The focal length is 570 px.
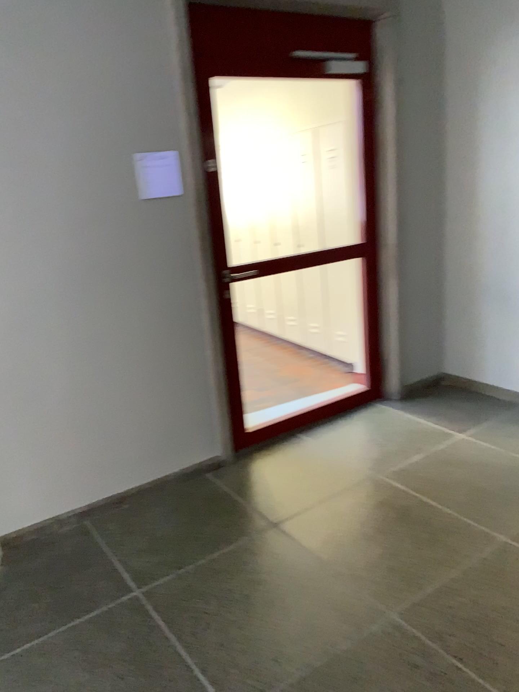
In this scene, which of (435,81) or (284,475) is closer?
(284,475)

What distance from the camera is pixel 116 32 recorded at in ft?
8.46

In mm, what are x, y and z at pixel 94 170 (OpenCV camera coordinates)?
(-741, -760, 2596)

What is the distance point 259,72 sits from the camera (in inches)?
116

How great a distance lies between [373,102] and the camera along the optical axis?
353 centimetres

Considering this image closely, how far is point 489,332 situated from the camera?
12.5ft

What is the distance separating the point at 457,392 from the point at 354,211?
1440 mm

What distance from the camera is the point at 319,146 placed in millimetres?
4371

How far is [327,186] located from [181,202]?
75.1 inches

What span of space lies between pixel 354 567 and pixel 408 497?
1.92ft

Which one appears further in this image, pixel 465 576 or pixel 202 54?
pixel 202 54

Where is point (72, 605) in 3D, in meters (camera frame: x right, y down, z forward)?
(-0.72, 1.04, 2.24)

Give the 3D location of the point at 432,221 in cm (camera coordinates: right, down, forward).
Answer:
(117, -78, 384)

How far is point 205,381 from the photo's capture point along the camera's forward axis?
3125 mm

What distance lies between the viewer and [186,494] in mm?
2949

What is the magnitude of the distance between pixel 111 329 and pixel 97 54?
1.24 m

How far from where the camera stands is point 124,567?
2422 millimetres

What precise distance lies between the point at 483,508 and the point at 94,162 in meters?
2.36

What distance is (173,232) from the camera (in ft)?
9.36

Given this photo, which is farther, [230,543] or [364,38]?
[364,38]

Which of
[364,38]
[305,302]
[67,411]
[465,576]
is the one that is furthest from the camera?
[305,302]

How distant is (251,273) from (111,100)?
1231 millimetres

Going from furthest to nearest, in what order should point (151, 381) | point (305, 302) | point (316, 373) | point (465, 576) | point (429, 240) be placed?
point (305, 302) → point (316, 373) → point (429, 240) → point (151, 381) → point (465, 576)
